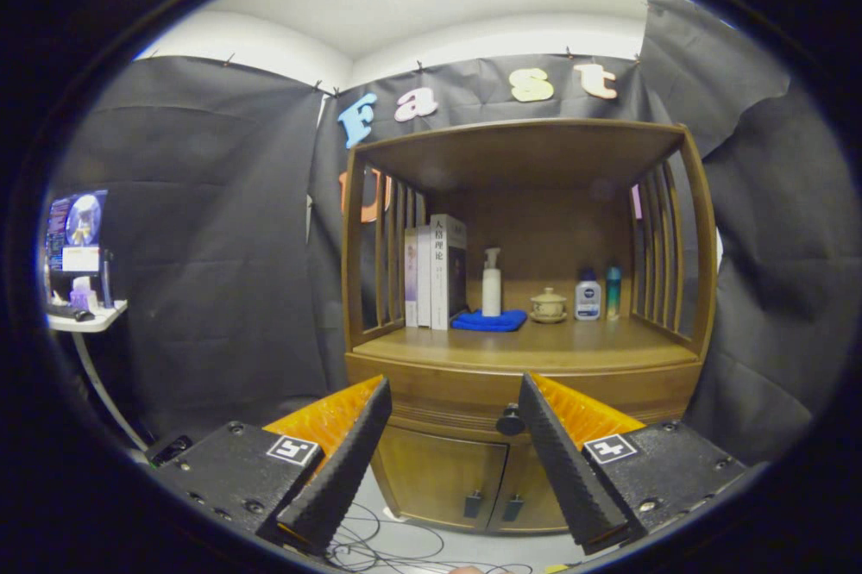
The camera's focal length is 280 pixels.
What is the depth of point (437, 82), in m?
1.158
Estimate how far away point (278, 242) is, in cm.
100.8
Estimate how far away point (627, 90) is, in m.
0.830
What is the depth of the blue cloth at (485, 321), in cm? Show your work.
Physical size: about 14.8 cm
Edge pixels: (453, 321), (524, 321)
Apparent size = 524 - 453 = 71 px
Distance from the camera = focal length * physical size / apparent size = 280 * 14.8 / 71 = 58.4 cm
